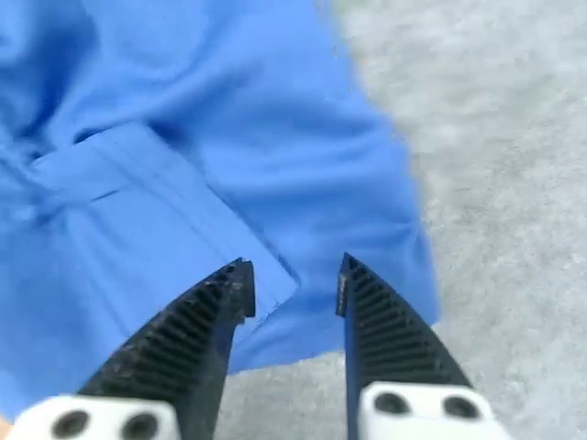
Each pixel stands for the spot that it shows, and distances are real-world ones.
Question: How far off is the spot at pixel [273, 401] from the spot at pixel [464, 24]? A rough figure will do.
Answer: About 212 mm.

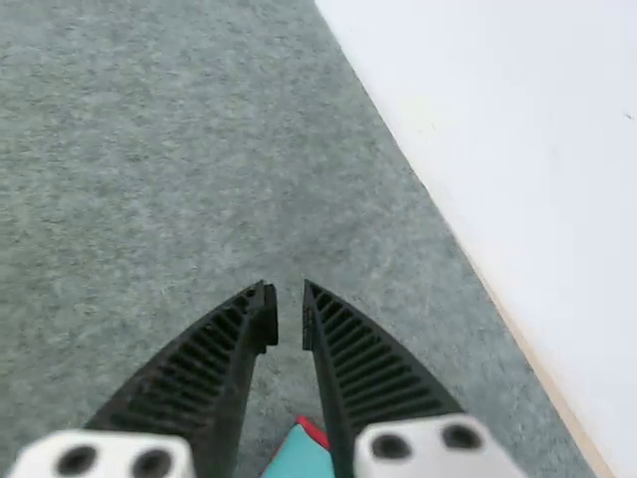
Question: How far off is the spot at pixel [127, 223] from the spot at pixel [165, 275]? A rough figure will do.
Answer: About 47 mm.

